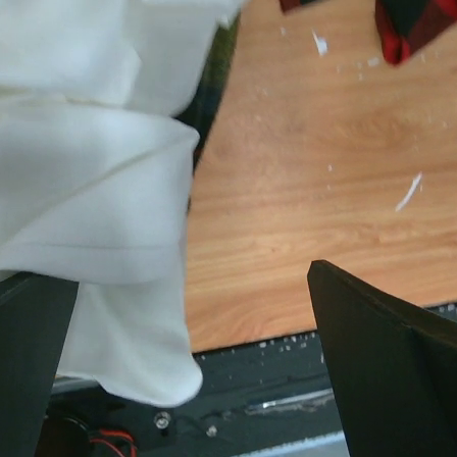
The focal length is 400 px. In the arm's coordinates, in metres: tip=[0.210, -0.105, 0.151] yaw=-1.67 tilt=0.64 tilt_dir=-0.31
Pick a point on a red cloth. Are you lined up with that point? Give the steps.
Red cloth: at (419, 0)
Where the gripper would land if lowered vertically: (166, 193)
Gap right in the picture ≈ 0.168 m
Gap up in the picture ≈ 0.131 m
Picture right, in the arm's axes = (cos(yaw), sin(yaw)) = (cos(-1.67), sin(-1.67)) = (-0.099, -0.995)
Picture up, in the arm's axes = (-sin(yaw), cos(yaw)) = (0.995, -0.099)
Move = gap right × picture right + gap up × picture up = 0.168 × (-0.099, -0.995) + 0.131 × (0.995, -0.099) = (0.114, -0.180) m
New position = tip + move = (0.210, -0.105) + (0.114, -0.180) = (0.324, -0.285) m
Distance to move = √(0.114² + (-0.180)²) = 0.213 m
Lined up (within 0.02 m)? 0.213 ≥ 0.02, so no
